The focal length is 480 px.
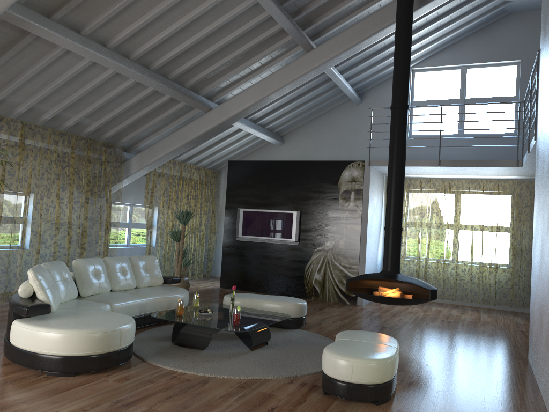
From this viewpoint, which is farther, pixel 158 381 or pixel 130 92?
pixel 130 92

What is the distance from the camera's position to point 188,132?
8.28 m

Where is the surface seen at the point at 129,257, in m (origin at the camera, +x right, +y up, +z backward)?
(-1.91, -0.68, -6.25)

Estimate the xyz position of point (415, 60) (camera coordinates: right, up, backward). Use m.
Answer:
(2.94, 3.04, -9.93)

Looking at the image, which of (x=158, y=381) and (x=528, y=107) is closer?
(x=158, y=381)

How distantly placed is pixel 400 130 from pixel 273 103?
3625 millimetres

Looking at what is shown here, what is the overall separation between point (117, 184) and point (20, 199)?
122 inches

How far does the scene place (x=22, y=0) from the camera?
4855mm

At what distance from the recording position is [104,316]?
171 inches

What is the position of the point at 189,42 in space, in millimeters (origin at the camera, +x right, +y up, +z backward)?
(-1168, 2244, -6535)

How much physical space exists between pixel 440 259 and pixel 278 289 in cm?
696

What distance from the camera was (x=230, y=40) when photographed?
22.3ft

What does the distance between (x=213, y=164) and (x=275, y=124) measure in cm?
187

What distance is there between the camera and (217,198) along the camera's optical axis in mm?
18741

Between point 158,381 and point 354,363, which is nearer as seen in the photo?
point 354,363

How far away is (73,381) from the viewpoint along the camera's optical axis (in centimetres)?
370

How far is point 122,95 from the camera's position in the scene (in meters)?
7.25

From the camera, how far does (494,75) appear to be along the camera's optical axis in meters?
9.50

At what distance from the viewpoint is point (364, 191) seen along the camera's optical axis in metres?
8.58

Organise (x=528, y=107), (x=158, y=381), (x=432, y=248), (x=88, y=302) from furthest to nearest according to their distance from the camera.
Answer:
(x=432, y=248) > (x=528, y=107) > (x=88, y=302) > (x=158, y=381)

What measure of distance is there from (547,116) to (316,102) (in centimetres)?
603

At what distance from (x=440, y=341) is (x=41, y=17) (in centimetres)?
594

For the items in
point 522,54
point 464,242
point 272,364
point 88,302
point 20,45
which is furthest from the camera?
point 464,242
